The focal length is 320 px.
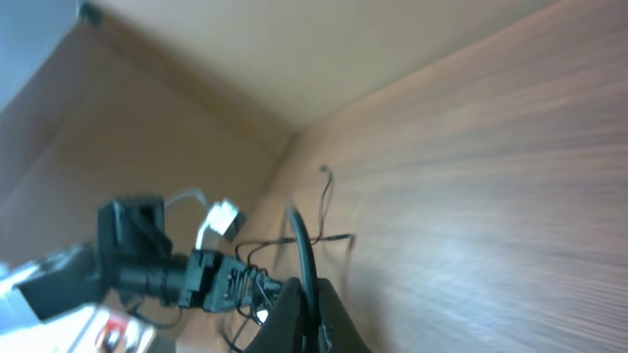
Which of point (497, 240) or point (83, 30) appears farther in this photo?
point (83, 30)

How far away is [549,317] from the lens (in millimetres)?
223

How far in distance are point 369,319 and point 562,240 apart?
0.685 ft

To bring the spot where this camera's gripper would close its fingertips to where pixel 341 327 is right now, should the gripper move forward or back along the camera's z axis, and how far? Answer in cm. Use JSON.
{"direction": "back", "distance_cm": 3.1}

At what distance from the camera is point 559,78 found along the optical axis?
0.322 metres

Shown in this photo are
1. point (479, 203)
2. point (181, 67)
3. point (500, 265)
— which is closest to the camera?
point (500, 265)

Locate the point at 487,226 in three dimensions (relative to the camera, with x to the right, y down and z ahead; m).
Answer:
(0.168, 0.048, 0.301)

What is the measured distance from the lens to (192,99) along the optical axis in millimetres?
1023

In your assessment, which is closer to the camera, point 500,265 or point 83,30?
point 500,265

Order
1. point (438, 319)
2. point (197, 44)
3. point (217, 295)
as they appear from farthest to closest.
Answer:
point (197, 44) → point (217, 295) → point (438, 319)

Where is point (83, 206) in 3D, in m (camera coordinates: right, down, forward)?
(-0.657, 0.089, 0.913)

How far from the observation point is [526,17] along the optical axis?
0.420 meters

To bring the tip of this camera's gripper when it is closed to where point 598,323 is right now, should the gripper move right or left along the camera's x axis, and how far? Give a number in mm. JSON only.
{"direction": "right", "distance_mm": 182}

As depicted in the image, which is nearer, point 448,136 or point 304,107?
point 448,136

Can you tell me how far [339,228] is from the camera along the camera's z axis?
1.730 ft

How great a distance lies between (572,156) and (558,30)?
0.182 metres

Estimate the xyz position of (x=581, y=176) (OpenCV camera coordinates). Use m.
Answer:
(0.219, 0.000, 0.255)

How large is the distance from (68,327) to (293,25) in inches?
96.74

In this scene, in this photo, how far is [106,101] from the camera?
37.16 inches

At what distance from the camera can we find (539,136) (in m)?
0.307

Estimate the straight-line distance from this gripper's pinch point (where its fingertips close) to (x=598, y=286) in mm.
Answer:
226

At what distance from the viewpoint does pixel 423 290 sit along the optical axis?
1.057 ft

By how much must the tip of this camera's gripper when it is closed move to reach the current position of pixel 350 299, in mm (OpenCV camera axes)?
(51, 124, 311)

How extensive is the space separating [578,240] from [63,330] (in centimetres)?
273.6

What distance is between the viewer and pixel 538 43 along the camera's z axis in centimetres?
37.4

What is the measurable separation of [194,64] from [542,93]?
38.03 inches

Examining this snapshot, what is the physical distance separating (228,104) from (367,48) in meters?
0.576
